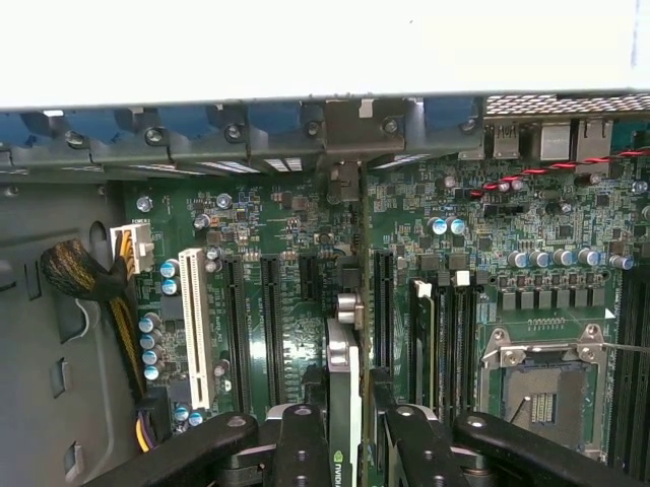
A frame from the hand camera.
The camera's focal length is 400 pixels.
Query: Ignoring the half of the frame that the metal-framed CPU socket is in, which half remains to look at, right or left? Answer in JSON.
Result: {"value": "left"}
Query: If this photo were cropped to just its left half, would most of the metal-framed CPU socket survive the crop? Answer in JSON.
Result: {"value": "no"}
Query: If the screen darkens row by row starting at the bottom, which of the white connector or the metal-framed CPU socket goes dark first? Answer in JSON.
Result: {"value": "the metal-framed CPU socket"}
